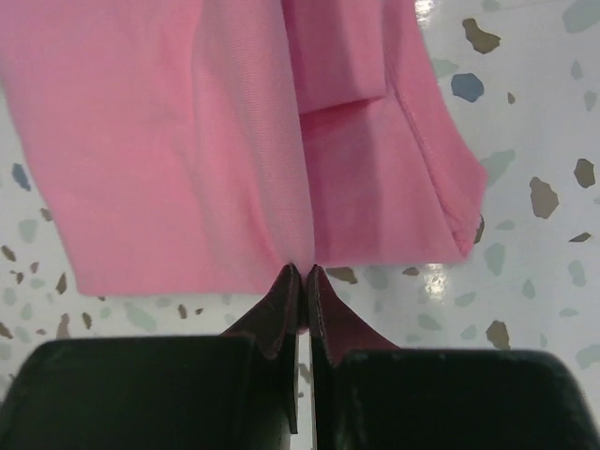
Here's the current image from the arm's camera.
Prompt: What's the z-distance of the surface at column 553, row 321 from the camera?
1) 7.5 inches
2) 32.9 inches
3) 15.7 inches
Response: 1) 7.5 inches

Prompt: Which lies at the greater depth: the surface at column 134, row 128 or the surface at column 567, row 121?
1) the surface at column 134, row 128
2) the surface at column 567, row 121
Response: 1) the surface at column 134, row 128

Prompt: Estimate depth: the surface at column 158, row 366.
1) 2.7 inches
2) 1.3 inches
Response: 2) 1.3 inches

Prompt: Tell me the distance from the viewpoint to the surface at column 436, row 106.
1) 25.2 inches
2) 16.4 inches
3) 7.0 inches
4) 10.7 inches
Response: 3) 7.0 inches

